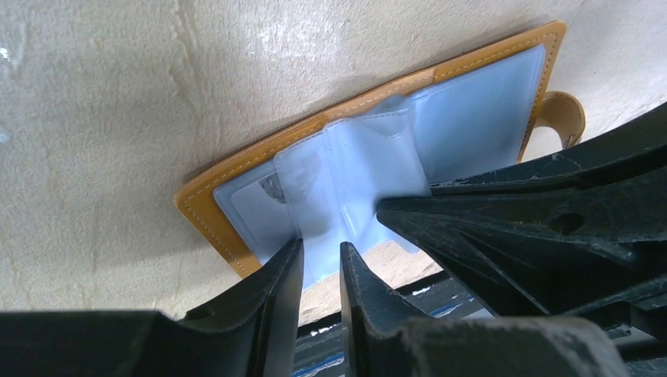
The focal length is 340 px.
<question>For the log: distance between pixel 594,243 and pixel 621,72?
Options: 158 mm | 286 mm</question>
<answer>158 mm</answer>
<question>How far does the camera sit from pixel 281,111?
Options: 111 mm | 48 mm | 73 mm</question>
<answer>111 mm</answer>
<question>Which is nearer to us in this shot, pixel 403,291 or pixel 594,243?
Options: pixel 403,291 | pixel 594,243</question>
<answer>pixel 594,243</answer>
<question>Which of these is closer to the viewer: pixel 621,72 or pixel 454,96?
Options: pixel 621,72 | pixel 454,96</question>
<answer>pixel 454,96</answer>
